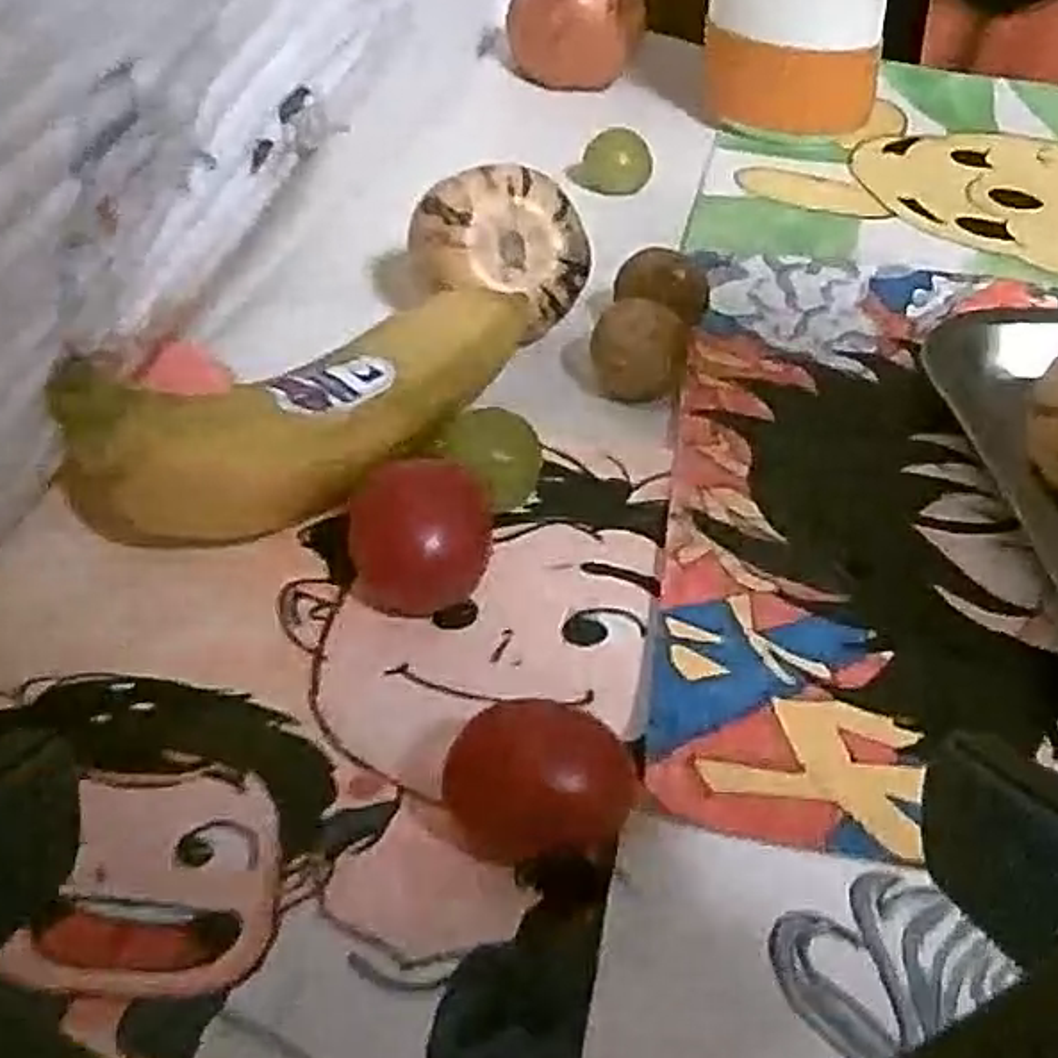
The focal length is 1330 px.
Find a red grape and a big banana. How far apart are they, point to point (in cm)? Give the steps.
Red grape: pixel (537, 780), depth: about 21.2 cm
Big banana: pixel (293, 420), depth: about 28.5 cm
Offset across the image: about 7.8 cm
Depth offset = 28.5 - 21.2 = 7.3 cm
Straight-line distance = sqrt(offset across the image^2 + depth offset^2) = sqrt(7.8^2 + 7.3^2) = 10.7 cm
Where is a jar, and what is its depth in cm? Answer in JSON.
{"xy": [801, 9], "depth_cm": 53.3}
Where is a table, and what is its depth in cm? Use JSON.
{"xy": [775, 901], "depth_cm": 20.6}
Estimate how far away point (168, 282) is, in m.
0.30
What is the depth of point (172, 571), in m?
0.28
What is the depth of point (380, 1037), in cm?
18.8
